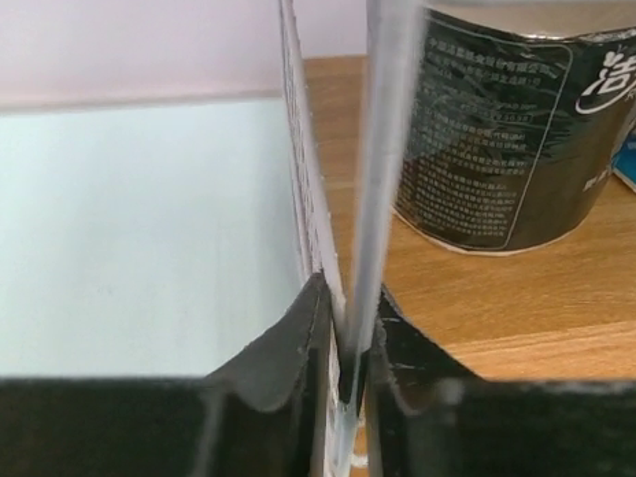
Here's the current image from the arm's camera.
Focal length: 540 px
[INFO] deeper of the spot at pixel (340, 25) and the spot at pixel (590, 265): spot at pixel (340, 25)
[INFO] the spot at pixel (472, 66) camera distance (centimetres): 14.2
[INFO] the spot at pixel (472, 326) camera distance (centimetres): 19.3
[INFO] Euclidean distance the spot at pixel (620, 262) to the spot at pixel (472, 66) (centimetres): 11.7
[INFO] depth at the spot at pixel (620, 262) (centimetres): 20.6
